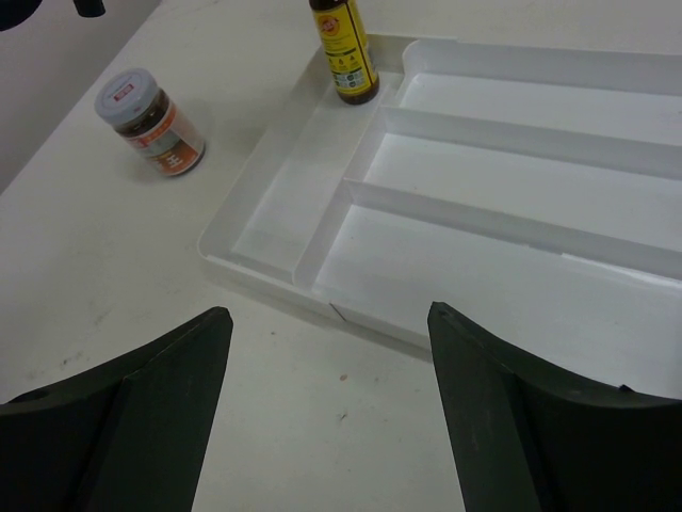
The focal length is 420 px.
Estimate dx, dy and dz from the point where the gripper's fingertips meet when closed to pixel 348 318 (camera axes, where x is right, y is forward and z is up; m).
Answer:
(0.009, 0.164, -0.024)

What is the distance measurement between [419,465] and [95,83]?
65.1 cm

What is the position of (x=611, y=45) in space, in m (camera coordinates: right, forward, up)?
(0.240, 0.371, 0.192)

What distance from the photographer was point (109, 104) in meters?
0.385

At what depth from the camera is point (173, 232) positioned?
1.379ft

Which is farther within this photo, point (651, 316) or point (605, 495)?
point (651, 316)

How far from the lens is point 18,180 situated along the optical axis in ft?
1.778

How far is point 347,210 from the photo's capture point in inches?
14.31

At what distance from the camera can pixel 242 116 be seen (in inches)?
18.45

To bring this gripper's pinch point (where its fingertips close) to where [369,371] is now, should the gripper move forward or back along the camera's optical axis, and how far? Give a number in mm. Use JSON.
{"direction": "forward", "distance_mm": 154}

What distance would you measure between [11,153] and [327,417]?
609 mm

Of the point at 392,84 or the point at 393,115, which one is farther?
the point at 392,84

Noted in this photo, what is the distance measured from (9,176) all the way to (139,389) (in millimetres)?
690

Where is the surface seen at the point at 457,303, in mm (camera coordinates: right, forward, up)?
(83, 305, -32)

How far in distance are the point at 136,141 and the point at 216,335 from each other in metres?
0.342

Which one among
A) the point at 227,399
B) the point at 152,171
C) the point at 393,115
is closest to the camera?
the point at 227,399

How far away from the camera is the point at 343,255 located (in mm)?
348

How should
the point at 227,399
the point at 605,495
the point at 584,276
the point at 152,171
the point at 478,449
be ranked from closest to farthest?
the point at 605,495
the point at 478,449
the point at 584,276
the point at 227,399
the point at 152,171

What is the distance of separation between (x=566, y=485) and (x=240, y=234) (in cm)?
35.4

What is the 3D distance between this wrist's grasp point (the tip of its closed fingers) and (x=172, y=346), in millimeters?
59

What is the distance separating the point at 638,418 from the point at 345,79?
1.302 feet

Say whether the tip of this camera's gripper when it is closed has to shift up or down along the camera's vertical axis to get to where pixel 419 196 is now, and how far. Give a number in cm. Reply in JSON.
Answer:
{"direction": "up", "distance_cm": 6.8}

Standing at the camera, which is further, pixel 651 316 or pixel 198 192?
pixel 198 192

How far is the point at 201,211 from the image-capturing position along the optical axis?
1.383 feet

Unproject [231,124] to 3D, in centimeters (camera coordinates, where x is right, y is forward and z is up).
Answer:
(-12.5, 46.8, 15.2)

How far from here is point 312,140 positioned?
1.373ft

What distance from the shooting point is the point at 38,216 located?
49.6cm
